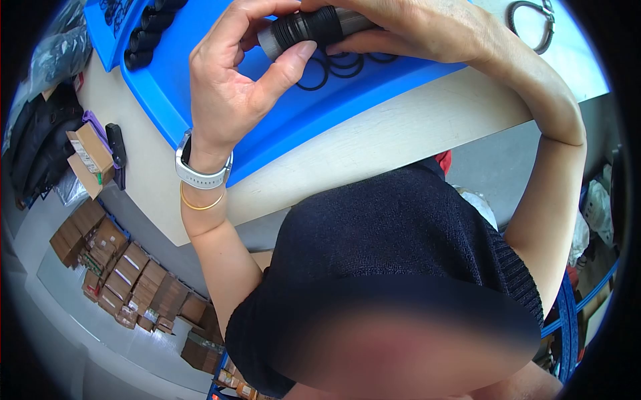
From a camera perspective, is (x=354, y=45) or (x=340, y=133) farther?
(x=340, y=133)

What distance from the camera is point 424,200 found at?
0.582 feet

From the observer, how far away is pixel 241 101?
0.120 meters

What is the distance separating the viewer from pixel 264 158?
219 millimetres

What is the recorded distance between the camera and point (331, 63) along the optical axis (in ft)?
0.556

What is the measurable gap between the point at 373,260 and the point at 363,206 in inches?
2.59

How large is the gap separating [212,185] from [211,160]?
0.040 meters

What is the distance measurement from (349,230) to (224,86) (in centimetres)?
16.8

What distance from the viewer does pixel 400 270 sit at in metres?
0.149

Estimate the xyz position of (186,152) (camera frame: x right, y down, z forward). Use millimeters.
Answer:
(-131, -44, 179)

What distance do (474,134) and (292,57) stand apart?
213 mm

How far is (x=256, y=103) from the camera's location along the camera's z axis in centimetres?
12.3

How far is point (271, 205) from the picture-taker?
0.319 m

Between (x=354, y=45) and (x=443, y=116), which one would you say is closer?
(x=354, y=45)

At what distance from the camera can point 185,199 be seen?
0.228 metres

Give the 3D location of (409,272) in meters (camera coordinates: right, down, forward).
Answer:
(0.079, 0.064, 0.146)

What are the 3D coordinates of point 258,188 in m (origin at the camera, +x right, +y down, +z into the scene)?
(-0.083, -0.010, 0.300)

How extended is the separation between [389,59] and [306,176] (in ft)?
0.583

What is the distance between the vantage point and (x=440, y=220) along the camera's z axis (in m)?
0.157

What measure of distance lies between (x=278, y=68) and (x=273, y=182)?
0.633 feet
